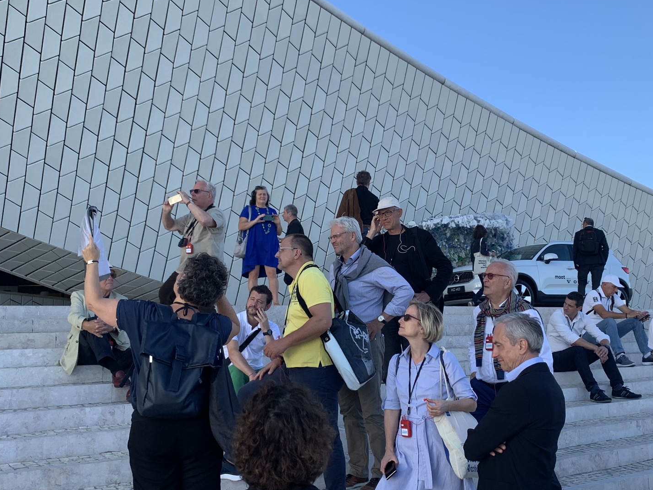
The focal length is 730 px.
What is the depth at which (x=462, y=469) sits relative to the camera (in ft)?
10.3

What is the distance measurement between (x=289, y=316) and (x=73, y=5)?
11568 millimetres

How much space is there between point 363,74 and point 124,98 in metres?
6.45

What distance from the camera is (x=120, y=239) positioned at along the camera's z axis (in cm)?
1425

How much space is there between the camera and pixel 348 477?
4.13 metres

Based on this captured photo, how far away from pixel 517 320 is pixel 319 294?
995 mm

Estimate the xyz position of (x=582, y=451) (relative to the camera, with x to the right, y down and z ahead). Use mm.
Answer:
(1932, 1554, 5468)

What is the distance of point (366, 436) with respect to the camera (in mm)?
4166

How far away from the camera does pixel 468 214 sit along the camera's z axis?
65.8 ft

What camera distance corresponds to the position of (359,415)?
162 inches

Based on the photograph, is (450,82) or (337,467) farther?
(450,82)

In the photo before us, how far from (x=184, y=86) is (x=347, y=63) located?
15.1 ft

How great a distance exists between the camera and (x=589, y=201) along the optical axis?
23304mm

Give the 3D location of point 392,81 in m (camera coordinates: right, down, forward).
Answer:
(1.70, -4.20, 18.86)

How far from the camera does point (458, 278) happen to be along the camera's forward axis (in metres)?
11.4

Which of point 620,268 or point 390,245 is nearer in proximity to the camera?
point 390,245

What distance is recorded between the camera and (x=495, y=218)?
1848 centimetres

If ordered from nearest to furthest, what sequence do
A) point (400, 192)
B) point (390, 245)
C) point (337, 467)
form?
point (337, 467), point (390, 245), point (400, 192)

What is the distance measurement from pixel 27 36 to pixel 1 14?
0.53m

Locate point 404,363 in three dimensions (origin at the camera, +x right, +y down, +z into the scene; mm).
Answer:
(363, 551, 3414)

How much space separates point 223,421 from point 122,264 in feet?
40.4

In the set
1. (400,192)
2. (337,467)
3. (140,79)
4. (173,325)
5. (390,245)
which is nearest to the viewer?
(173,325)

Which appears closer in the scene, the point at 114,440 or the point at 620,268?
the point at 114,440
